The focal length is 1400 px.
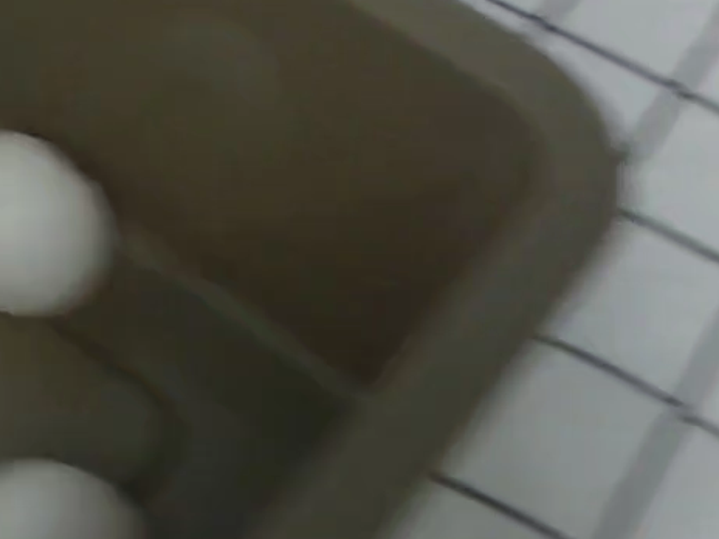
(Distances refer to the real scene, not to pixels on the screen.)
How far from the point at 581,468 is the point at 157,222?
0.385ft

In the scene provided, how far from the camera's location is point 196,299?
0.34 metres

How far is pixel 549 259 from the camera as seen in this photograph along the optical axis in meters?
0.25

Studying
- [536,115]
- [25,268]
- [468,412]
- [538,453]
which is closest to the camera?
[468,412]

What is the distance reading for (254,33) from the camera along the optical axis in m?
0.29

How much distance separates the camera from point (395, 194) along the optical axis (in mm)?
292

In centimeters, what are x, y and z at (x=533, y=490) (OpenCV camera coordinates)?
(4.0, 5.1, 32.9)

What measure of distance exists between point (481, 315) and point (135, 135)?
0.395 feet

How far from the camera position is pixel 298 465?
31.8cm

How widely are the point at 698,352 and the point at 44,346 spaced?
0.16 m

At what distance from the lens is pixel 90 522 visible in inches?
10.61

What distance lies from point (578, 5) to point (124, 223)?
0.16 meters

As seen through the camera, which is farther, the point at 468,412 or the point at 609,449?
the point at 609,449

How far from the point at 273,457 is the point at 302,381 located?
0.02 metres

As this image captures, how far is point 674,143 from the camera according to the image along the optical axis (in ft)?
1.34

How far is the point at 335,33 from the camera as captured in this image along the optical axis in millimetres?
283

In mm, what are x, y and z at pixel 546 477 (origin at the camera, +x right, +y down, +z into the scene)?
(43, 49, 332)

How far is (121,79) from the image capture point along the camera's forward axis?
0.32 m

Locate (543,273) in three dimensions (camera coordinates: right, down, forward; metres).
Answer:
(0.031, 0.001, 0.245)

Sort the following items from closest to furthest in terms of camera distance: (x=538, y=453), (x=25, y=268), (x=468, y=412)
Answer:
(x=468, y=412) → (x=25, y=268) → (x=538, y=453)

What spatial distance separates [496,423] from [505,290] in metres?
0.10

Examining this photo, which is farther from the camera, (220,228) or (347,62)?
(220,228)

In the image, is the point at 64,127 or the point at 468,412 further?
the point at 64,127
